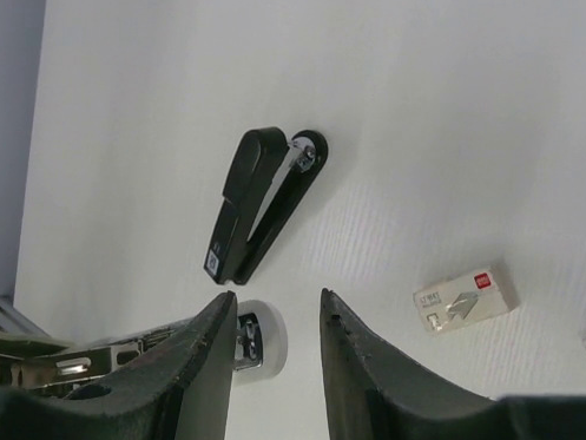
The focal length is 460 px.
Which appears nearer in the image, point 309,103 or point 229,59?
point 309,103

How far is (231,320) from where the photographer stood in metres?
0.128

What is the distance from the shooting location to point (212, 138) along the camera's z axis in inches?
17.75

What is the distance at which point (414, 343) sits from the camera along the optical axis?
0.324 metres

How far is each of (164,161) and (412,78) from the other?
0.278 m

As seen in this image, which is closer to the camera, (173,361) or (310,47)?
(173,361)

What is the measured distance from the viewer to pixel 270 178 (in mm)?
350

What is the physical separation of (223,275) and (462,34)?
0.256 meters

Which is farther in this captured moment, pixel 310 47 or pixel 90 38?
pixel 90 38

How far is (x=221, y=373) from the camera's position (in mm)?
108

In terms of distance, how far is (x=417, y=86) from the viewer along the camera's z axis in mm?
329

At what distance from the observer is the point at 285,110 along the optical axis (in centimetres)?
39.9

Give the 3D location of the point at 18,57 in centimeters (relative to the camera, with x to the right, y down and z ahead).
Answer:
(-41.7, -24.7, 70.0)

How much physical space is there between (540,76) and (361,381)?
27.2 cm

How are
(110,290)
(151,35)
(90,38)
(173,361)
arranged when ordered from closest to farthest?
(173,361), (151,35), (110,290), (90,38)

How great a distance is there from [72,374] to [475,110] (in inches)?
10.85

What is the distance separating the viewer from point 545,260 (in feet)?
0.910

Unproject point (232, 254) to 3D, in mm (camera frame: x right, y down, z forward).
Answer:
(-50, 29, 385)

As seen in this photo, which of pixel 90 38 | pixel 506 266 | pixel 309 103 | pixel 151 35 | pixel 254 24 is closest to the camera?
pixel 506 266

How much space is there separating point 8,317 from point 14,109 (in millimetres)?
325

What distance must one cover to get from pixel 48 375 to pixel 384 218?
9.75 inches

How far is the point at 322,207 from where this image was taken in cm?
37.4

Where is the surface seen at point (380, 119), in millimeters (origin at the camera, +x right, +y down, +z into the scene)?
(64, -74, 345)
